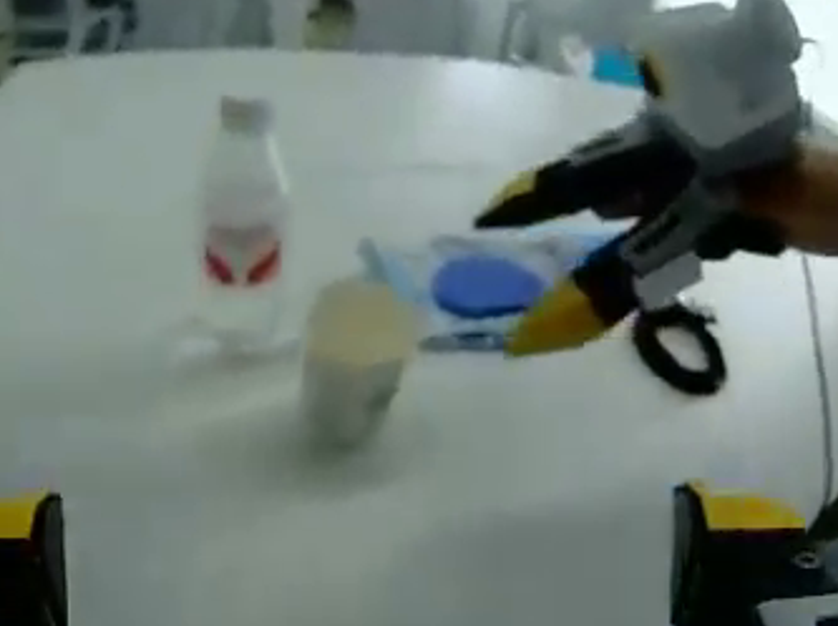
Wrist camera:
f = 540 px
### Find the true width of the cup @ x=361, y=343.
approx. 5.2cm

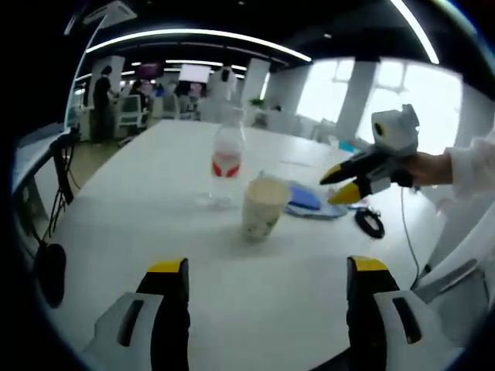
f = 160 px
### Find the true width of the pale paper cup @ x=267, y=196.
approx. 5.5cm

